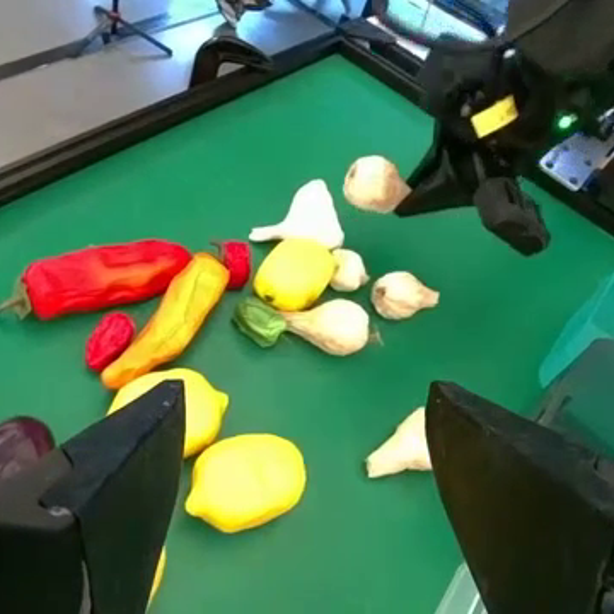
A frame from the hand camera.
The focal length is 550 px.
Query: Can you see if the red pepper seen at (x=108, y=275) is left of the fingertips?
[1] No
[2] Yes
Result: [2] Yes
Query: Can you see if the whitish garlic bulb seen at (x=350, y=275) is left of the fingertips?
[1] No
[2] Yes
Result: [1] No
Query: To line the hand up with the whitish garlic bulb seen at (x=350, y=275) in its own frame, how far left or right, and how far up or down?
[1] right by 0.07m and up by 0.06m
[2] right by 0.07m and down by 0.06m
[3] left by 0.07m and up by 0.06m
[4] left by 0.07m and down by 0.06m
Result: [2] right by 0.07m and down by 0.06m
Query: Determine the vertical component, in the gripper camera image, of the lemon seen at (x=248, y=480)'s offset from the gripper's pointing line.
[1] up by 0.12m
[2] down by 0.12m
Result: [2] down by 0.12m
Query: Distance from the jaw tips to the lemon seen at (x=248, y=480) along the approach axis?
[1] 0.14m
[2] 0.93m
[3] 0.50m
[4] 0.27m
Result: [1] 0.14m
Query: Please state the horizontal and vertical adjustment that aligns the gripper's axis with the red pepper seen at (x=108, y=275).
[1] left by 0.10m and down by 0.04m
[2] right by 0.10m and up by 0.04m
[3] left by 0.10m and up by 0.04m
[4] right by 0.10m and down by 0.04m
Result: [1] left by 0.10m and down by 0.04m
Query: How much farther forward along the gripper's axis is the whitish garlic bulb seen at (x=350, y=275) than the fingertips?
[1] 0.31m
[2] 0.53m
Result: [1] 0.31m
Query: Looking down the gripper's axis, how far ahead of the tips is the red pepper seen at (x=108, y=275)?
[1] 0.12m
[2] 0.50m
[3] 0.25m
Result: [3] 0.25m
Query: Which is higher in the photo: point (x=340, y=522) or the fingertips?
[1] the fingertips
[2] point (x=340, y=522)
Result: [1] the fingertips
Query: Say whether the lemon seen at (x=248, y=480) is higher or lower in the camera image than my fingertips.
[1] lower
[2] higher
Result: [1] lower
